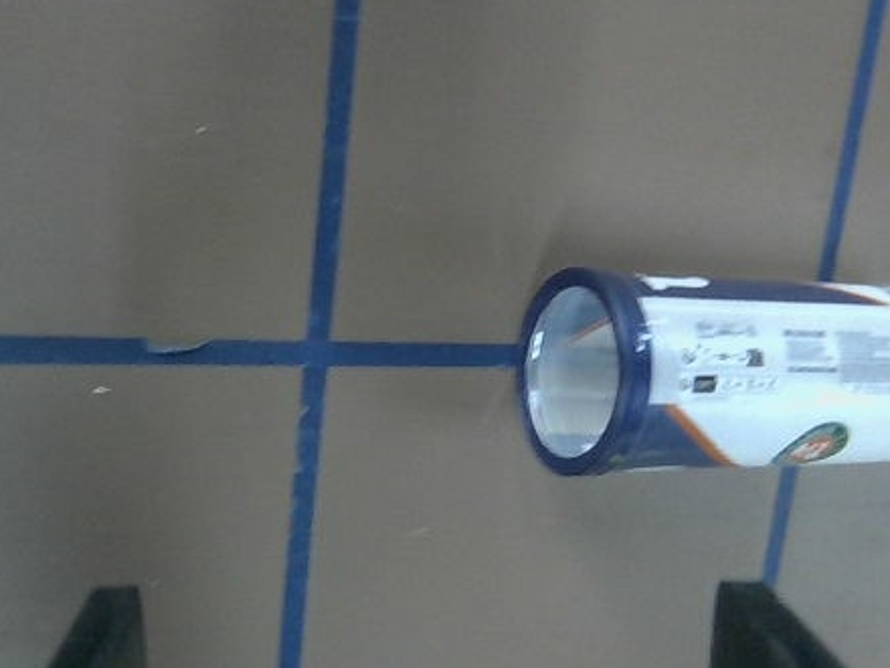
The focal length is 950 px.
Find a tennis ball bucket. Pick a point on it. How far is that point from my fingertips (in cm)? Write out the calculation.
Where the fingertips would meet: pixel (426, 606), depth ≈ 15.9 cm
Tennis ball bucket: pixel (650, 371), depth ≈ 32.0 cm
Ahead = object depth − fingertip depth = 32.0 − 15.9 = 16.1 cm
Right of the fingertips ≈ 8.7 cm
Down from the fingertips ≈ -4.1 cm
Straight-line distance = √(ahead² + right² + down²) = √(16.1² + 8.7² + (-4.1)²) = 18.8 cm
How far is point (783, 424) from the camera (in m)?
0.345
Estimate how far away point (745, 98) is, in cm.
39.7
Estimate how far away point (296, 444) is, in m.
0.364
